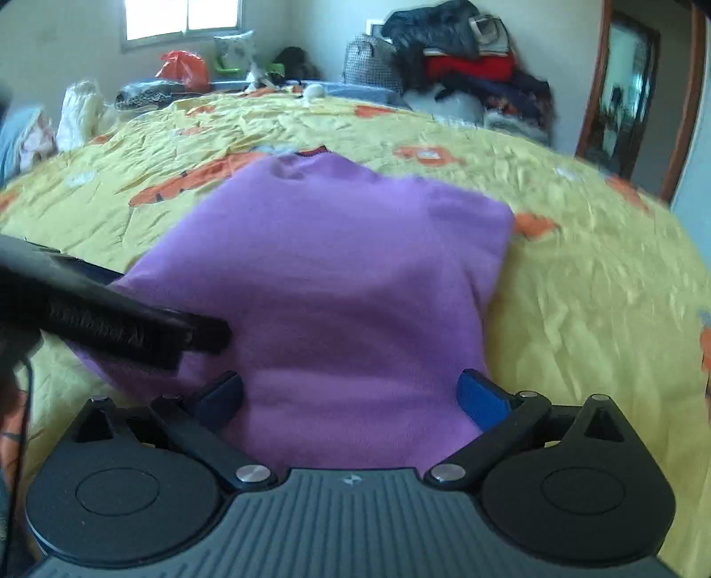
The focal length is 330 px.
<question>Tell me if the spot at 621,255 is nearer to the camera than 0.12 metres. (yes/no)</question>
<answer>no</answer>
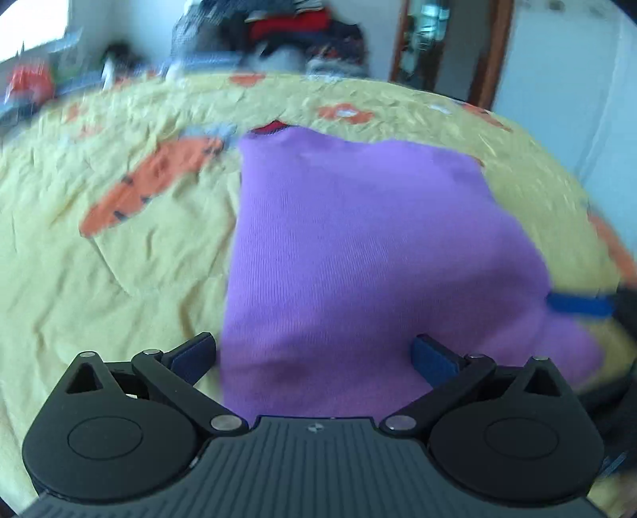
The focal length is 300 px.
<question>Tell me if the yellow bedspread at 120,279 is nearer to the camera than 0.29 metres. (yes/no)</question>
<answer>yes</answer>
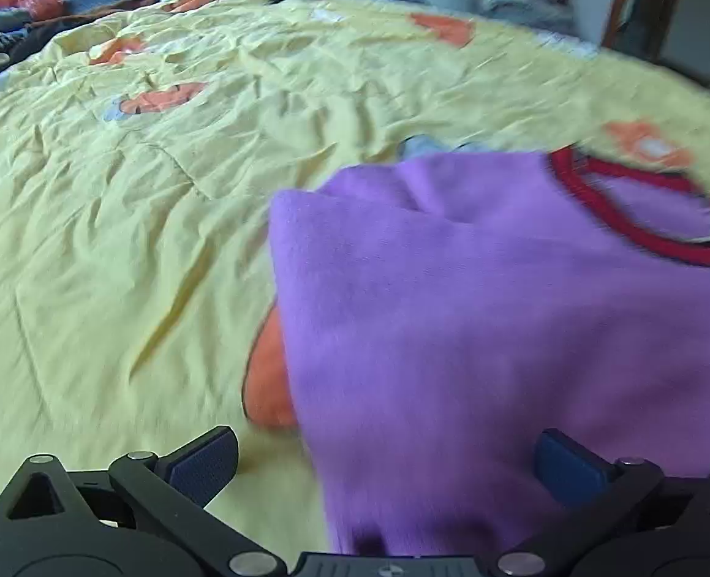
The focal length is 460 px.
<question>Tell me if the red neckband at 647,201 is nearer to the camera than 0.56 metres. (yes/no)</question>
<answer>yes</answer>
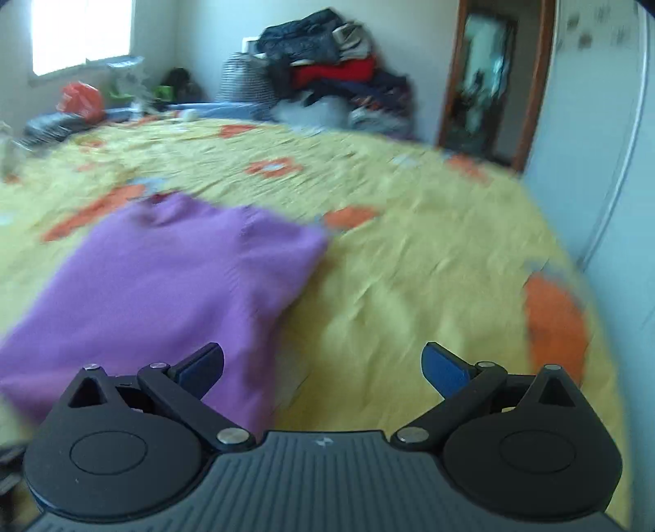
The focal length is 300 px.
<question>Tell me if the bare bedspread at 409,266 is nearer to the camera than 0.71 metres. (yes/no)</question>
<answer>yes</answer>
